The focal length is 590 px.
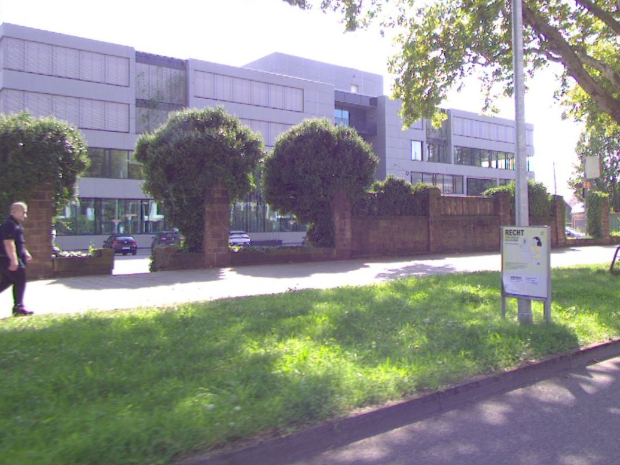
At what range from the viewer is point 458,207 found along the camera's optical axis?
78.1ft

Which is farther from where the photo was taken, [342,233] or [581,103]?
[581,103]

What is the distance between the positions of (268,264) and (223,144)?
351 centimetres

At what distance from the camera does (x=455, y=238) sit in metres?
23.4

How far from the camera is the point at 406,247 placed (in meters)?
21.7

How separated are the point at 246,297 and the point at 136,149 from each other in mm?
9350

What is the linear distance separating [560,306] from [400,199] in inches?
545

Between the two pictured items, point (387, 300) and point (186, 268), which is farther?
point (186, 268)

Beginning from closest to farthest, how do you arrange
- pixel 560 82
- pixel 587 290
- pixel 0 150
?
pixel 587 290 → pixel 0 150 → pixel 560 82

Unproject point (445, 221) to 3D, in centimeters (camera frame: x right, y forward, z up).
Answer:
(531, 2307, 41)

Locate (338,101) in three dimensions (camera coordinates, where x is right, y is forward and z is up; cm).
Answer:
(337, 6822, 1456)

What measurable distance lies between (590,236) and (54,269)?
25.6 meters

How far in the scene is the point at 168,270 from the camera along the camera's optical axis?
50.5 ft

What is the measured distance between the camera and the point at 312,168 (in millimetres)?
19062

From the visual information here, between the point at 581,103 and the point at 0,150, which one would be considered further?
the point at 581,103

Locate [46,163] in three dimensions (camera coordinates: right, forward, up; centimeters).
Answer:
(-607, 1399, 155)

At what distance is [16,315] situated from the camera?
8.12 meters

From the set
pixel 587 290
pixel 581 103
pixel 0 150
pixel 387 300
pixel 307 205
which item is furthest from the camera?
pixel 581 103

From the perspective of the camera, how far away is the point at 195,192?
16760 mm

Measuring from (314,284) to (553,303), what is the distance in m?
5.04

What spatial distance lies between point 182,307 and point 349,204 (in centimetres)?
1167

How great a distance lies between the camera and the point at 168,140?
55.9ft

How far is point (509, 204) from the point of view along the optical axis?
83.9ft
